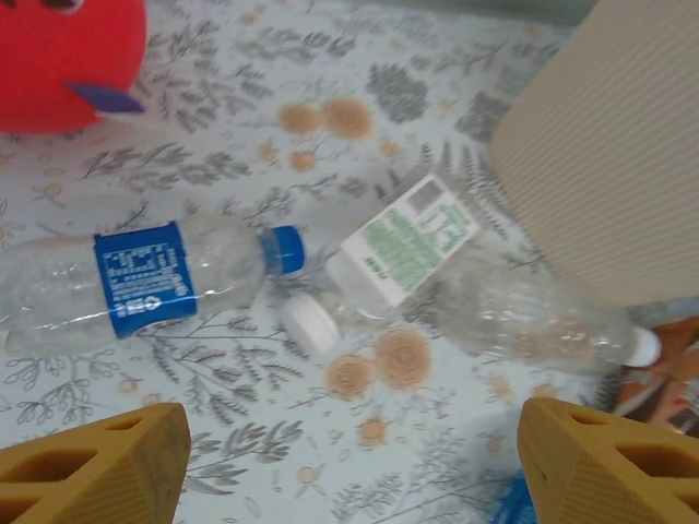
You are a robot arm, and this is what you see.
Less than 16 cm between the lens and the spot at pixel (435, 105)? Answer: No
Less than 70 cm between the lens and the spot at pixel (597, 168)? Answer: Yes
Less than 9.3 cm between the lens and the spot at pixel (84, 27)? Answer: No
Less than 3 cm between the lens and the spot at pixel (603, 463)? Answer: No
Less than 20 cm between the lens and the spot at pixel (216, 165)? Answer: No
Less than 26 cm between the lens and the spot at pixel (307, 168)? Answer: No
